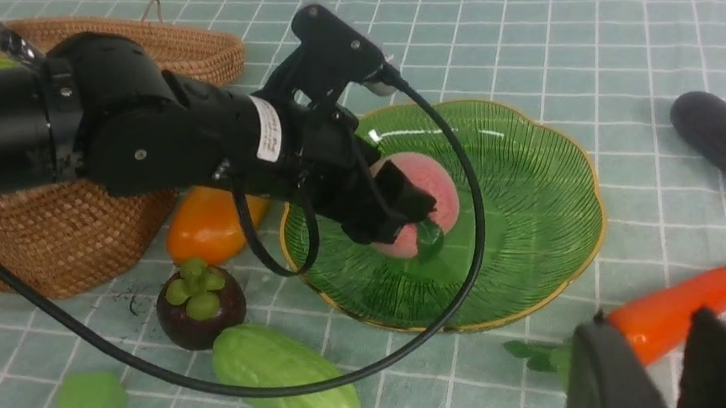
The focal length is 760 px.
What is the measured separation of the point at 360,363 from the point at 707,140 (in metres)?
0.339

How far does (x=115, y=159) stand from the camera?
0.353 meters

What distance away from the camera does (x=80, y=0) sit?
0.971 m

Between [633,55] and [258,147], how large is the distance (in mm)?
479

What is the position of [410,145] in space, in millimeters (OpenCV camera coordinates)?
(42, -51, 669)

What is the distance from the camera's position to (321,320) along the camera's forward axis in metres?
0.579

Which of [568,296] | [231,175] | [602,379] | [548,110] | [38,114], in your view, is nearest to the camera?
[602,379]

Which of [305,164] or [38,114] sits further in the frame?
[305,164]

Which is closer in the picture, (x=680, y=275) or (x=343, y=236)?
(x=680, y=275)

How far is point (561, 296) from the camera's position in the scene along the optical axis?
0.566 meters

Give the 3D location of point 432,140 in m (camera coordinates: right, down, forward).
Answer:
(0.061, -0.056, 0.671)

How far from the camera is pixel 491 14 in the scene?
2.705 feet

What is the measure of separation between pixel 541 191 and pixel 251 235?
0.274 meters

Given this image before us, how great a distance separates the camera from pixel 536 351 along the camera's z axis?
0.519 metres

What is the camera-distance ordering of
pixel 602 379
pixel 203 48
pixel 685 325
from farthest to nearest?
pixel 203 48, pixel 685 325, pixel 602 379

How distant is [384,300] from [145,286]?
0.651 ft

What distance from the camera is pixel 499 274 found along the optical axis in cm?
58.8

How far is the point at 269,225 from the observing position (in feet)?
2.136

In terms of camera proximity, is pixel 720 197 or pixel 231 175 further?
pixel 720 197

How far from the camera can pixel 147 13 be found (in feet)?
3.028

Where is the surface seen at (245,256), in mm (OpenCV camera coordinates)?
(-98, 44, 634)

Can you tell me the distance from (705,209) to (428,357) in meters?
0.253

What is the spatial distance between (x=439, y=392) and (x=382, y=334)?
0.062 m
